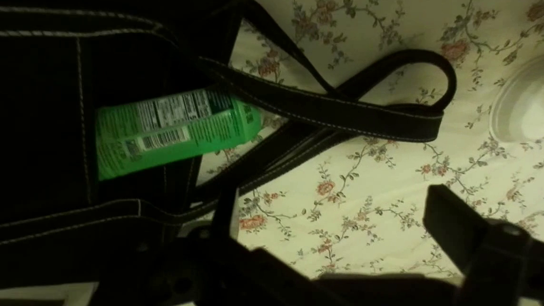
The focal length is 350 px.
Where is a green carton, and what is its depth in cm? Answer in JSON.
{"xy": [172, 134], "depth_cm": 31.1}
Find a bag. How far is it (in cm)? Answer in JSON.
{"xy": [24, 122], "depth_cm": 27.8}
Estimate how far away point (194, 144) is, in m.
0.320
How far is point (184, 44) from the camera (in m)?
0.277
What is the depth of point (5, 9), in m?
0.237
